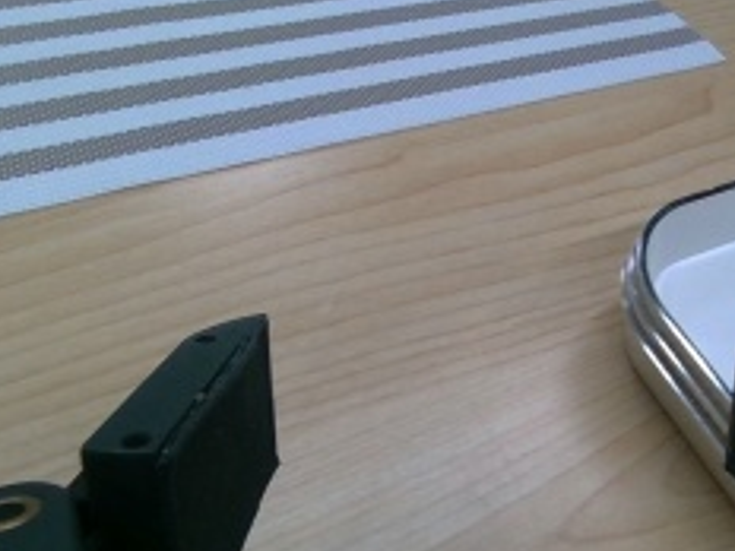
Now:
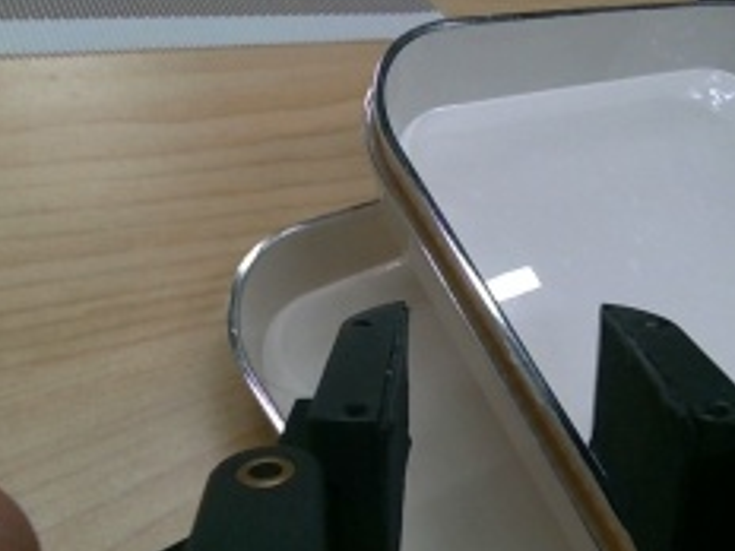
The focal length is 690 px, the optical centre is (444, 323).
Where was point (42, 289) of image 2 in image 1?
[479, 309]
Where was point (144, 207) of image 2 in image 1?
[527, 239]
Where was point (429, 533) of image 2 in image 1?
out of view
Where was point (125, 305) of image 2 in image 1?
[538, 317]
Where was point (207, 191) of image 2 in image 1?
[569, 222]
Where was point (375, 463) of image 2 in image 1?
on the gripper
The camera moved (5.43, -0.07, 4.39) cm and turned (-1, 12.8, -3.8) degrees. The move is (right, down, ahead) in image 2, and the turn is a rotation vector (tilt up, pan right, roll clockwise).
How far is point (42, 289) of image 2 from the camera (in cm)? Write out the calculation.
Match in image 1: (479, 309)
Lens distortion: small
Corrected for the turn = (479, 309) rotated by (1, -12.8, 3.8) degrees = (325, 294)
Disparity in x = 325 - 42 = 283 px
Pixels from centre = 325 - 444 = -119 px
Depth = (focal length * move right - pixels from centre * move ahead) / disparity = (690 * 5.43 - (-119) * 4.39) / 283 = (3746.7 - (-522.41)) / 283 = 4269.11 / 283 = 15.1 cm
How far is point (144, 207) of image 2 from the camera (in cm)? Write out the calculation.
Match in image 1: (527, 239)
Lens distortion: small
Corrected for the turn = (527, 239) rotated by (1, -12.8, 3.8) degrees = (378, 228)
Disparity in x = 378 - 144 = 234 px
Pixels from centre = 378 - 444 = -66 px
Depth = (focal length * move right - pixels from centre * move ahead) / disparity = (690 * 5.43 - (-66) * 4.39) / 234 = (3746.7 - (-289.74)) / 234 = 4036.44 / 234 = 17.2 cm
